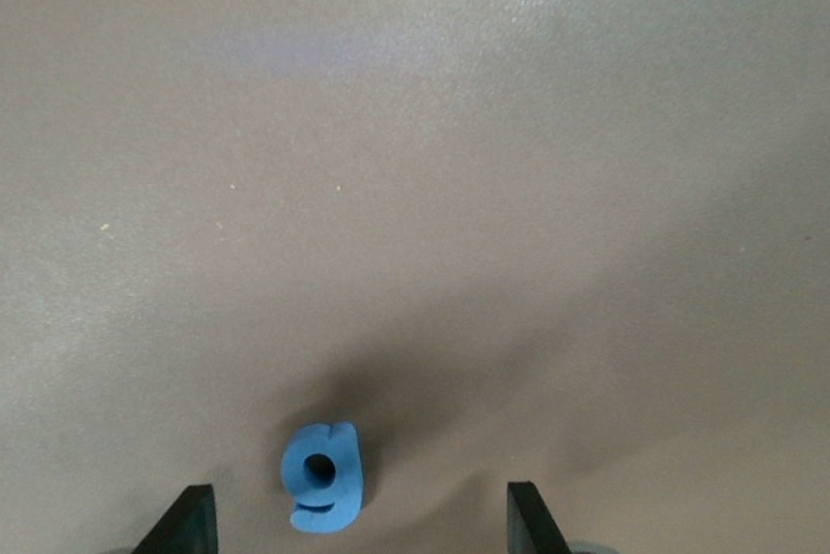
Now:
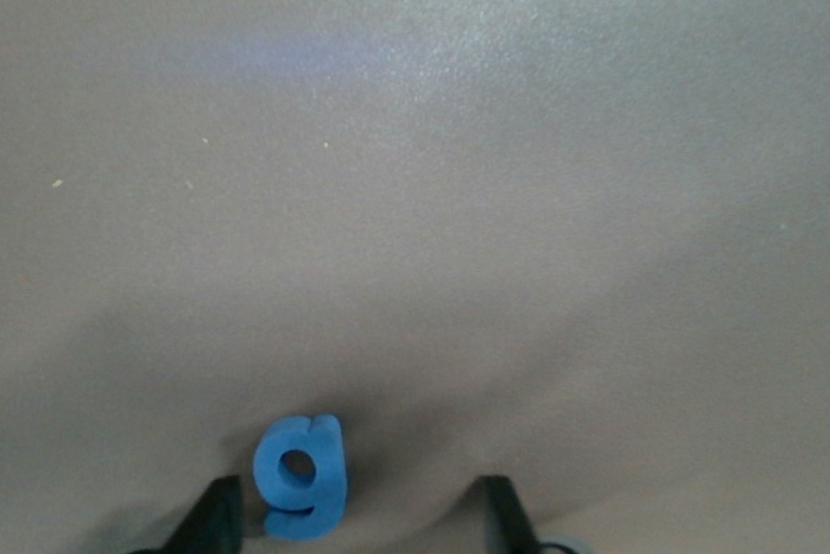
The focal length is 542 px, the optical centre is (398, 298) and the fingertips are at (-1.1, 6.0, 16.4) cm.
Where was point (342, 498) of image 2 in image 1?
[359, 495]
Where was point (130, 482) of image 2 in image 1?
[154, 467]
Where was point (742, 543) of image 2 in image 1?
[733, 505]
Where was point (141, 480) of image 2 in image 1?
[165, 466]
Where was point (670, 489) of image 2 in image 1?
[666, 457]
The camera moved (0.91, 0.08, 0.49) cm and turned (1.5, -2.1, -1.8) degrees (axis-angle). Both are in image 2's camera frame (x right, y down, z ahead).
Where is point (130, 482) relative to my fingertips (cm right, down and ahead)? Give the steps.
Match in image 1: (154, 467)
Lens distortion: small
With the camera's turn undone = (154, 467) rotated by (-1.5, 2.1, 1.8) degrees = (170, 472)
Parallax in x = 170 - 130 = 40 px
Pixels from centre = 170 - 398 = -228 px
Depth = (focal length · move right - pixels from centre · move ahead) / parallax = (542 · 0.91 - (-228) · 0.49) / 40 = (493.22 - (-111.72)) / 40 = 604.94 / 40 = 15.1 cm
Right of the camera = (x - centre x) · depth / focal length = (130 - 398) · 15.1 / 542 = -7.5 cm
Down from the camera = (y - centre y) · depth / focal length = (482 - 298) · 15.1 / 542 = 5.1 cm
From the fingertips = (right, down, depth) - fingertips = (-7.5, 5.1, 15.1) - (-1.1, 6.0, 16.4) = (-6.4, -0.9, -1.3) cm
Would closing now pinch that exact spot? no
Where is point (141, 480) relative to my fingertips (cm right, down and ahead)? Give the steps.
Match in image 1: (165, 466)
Lens distortion: small
With the camera's turn undone = (165, 466) rotated by (-1.5, 2.1, 1.8) degrees = (181, 472)
Parallax in x = 181 - 141 = 40 px
Pixels from centre = 181 - 398 = -217 px
Depth = (focal length · move right - pixels from centre · move ahead) / parallax = (542 · 0.91 - (-217) · 0.49) / 40 = (493.22 - (-106.33)) / 40 = 599.55 / 40 = 15.0 cm
Right of the camera = (x - centre x) · depth / focal length = (141 - 398) · 15.0 / 542 = -7.1 cm
Down from the camera = (y - centre y) · depth / focal length = (480 - 298) · 15.0 / 542 = 5.0 cm
From the fingertips = (right, down, depth) - fingertips = (-7.1, 5.0, 15.0) - (-1.1, 6.0, 16.4) = (-6.0, -1.0, -1.4) cm
Would closing now pinch that exact spot? no
